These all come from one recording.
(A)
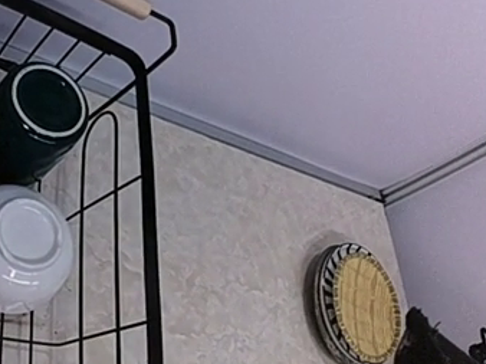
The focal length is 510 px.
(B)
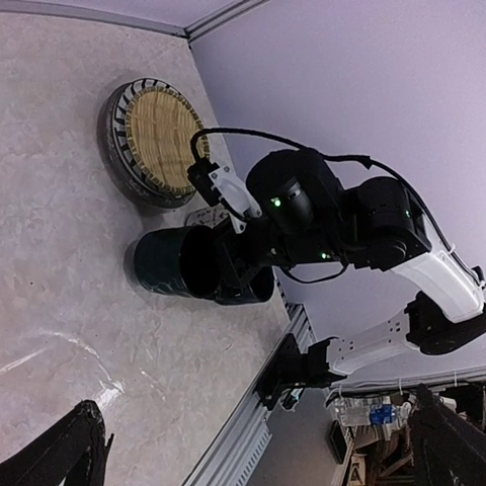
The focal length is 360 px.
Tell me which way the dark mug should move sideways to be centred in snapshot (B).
right
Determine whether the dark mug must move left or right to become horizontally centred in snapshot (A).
right
